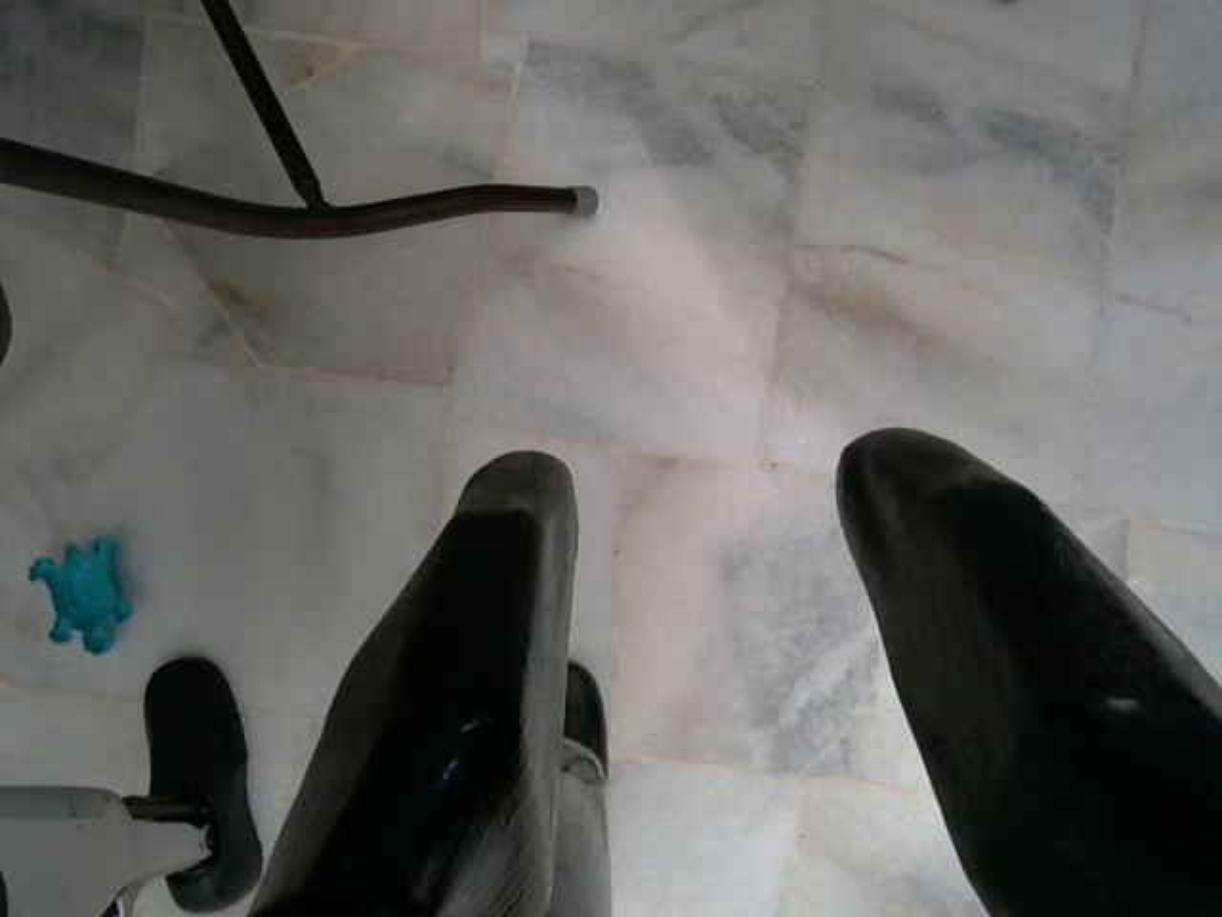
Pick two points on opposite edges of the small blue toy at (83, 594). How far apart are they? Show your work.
Physical span: about 9.4 cm
Edges: (70, 543), (100, 653)
Apparent span = sqrt((100 - 70)^2 + (653 - 543)^2) = 114 px
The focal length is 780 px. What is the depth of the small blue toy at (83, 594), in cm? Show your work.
Depth = focal length * physical span / apparent span = 780 * 9.4 / 114 = 64.3 cm
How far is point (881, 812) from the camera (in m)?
0.64
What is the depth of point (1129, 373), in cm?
69.3
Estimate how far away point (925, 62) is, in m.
0.72
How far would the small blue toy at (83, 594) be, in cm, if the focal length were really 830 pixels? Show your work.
Depth = focal length * physical span / apparent span = 830 * 9.4 / 114 = 68.4 cm
